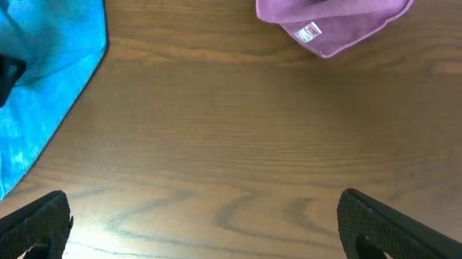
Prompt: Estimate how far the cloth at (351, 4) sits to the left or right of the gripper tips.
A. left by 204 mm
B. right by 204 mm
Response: B

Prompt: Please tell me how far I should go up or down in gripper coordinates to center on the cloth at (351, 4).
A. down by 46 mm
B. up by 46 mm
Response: B

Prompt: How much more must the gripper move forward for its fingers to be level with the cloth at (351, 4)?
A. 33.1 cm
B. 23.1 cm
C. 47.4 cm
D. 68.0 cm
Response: A

